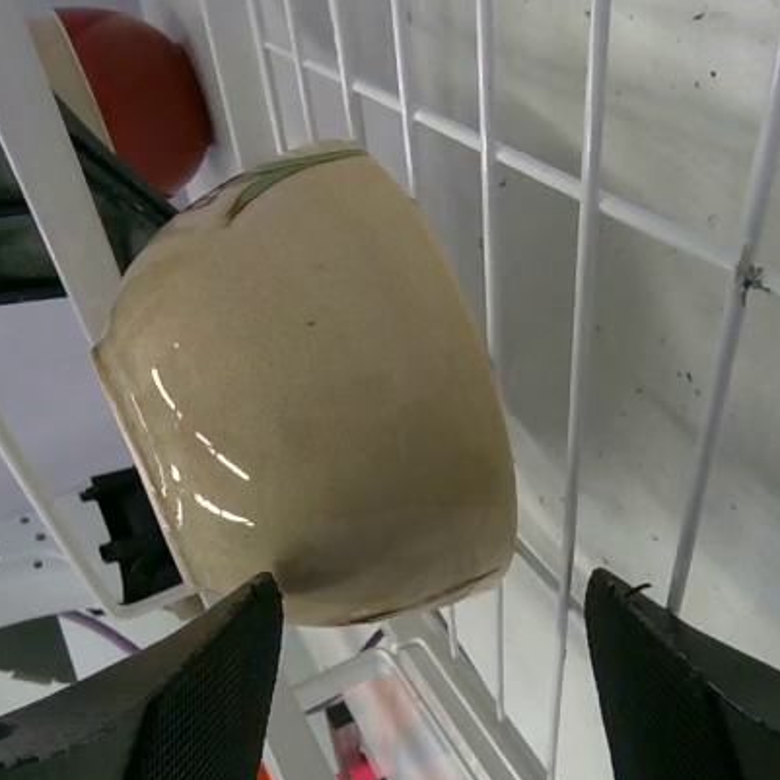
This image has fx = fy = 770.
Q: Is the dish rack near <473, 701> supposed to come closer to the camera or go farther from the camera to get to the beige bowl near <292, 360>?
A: closer
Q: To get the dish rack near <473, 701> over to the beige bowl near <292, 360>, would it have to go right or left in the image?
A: left
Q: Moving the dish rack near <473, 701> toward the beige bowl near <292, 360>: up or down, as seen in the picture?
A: up
